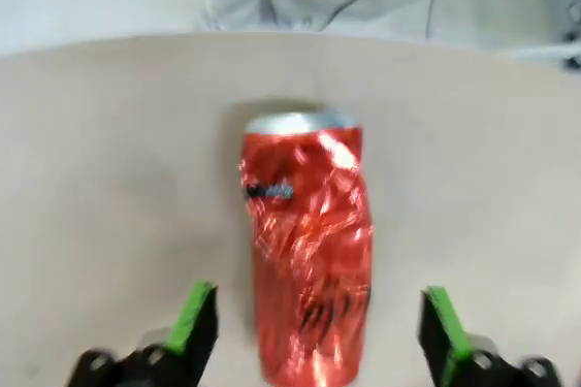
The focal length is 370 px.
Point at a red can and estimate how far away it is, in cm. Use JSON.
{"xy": [300, 172], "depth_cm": 14.2}
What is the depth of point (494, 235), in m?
0.235
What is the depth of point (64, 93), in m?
0.148
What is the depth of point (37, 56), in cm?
14.0
